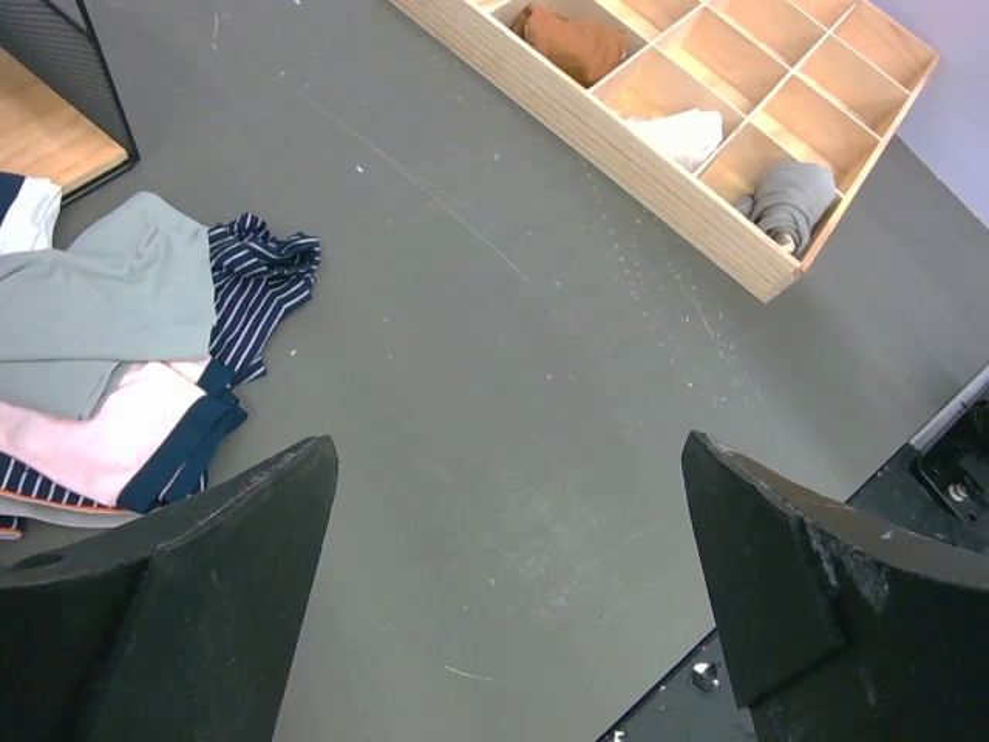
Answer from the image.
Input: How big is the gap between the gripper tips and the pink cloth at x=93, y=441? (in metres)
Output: The distance separating the pink cloth at x=93, y=441 from the fingertips is 0.253 metres.
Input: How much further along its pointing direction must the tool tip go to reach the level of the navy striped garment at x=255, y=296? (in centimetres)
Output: The approach depth from the fingertips to the navy striped garment at x=255, y=296 is about 19.1 centimetres.
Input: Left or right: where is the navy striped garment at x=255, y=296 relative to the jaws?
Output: Relative to the end effector, the navy striped garment at x=255, y=296 falls on the left.
